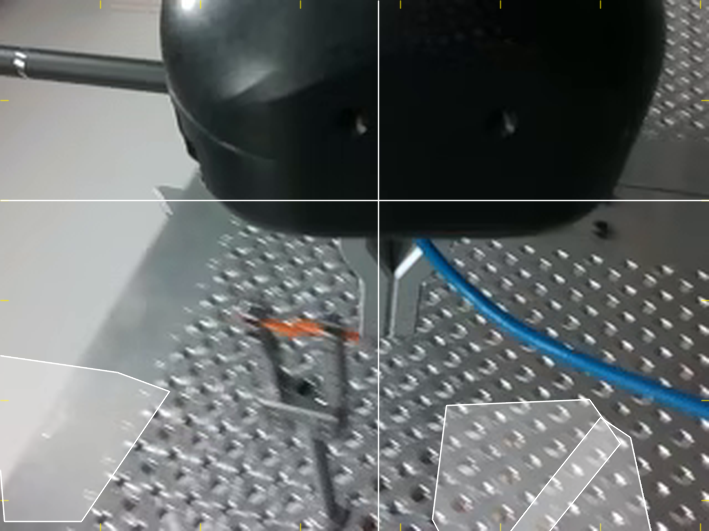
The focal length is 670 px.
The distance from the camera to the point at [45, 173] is 1.6 meters.
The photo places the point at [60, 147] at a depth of 1.6 meters.
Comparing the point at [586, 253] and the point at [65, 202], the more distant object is the point at [65, 202].
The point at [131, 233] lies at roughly 1.4 meters from the camera.
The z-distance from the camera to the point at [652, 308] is 0.4 meters.
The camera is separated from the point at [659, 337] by 0.4 meters.
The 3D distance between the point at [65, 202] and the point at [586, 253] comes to 1.4 meters.
